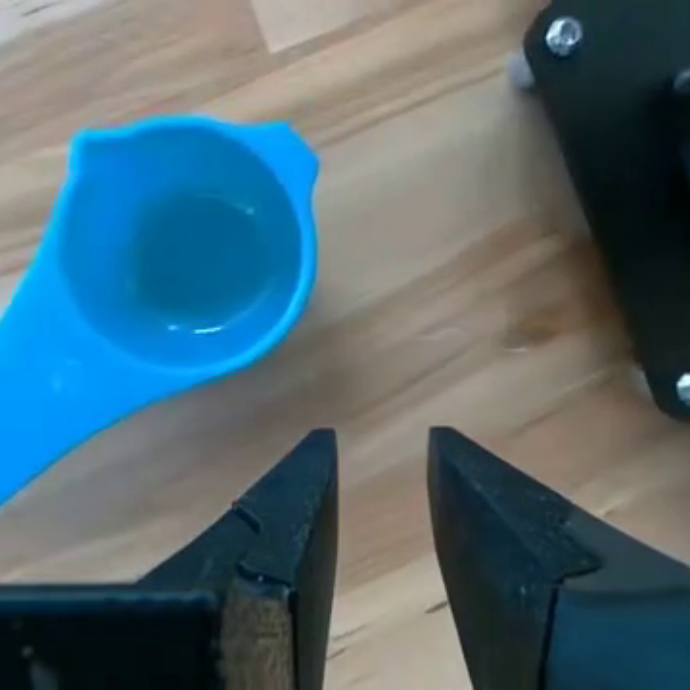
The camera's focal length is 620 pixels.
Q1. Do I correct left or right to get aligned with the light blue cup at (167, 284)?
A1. Left

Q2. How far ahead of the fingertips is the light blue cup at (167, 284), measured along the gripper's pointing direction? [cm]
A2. Around 6.7 cm

